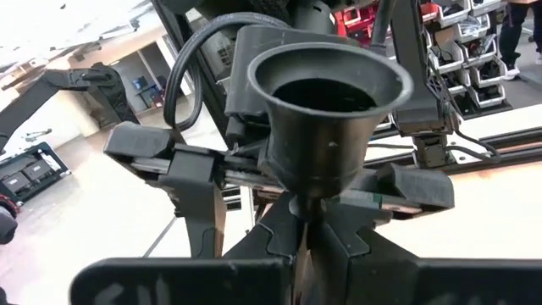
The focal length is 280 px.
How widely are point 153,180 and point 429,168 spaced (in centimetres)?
50.8

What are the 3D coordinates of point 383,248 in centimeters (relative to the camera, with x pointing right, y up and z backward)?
(2.5, -2.1, -6.2)

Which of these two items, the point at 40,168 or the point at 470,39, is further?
the point at 40,168

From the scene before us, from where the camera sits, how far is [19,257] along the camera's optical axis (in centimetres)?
298.8

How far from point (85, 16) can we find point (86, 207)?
3067 mm

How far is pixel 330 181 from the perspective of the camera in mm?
75

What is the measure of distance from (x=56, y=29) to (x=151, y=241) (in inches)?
163.13

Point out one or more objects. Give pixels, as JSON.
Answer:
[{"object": "black round-based candle stick holder", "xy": [323, 114]}]

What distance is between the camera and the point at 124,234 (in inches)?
104.00

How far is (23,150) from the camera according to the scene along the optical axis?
13.849 ft

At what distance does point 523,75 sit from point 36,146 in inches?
241.94

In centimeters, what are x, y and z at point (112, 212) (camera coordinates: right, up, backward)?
(-186.6, -67.0, -317.4)

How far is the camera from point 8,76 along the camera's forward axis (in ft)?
14.402

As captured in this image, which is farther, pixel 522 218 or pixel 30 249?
pixel 30 249

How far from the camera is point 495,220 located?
0.388 metres

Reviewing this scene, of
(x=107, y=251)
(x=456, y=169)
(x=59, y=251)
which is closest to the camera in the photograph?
(x=456, y=169)

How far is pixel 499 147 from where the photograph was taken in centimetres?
48.8

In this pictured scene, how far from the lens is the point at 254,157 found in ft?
0.473
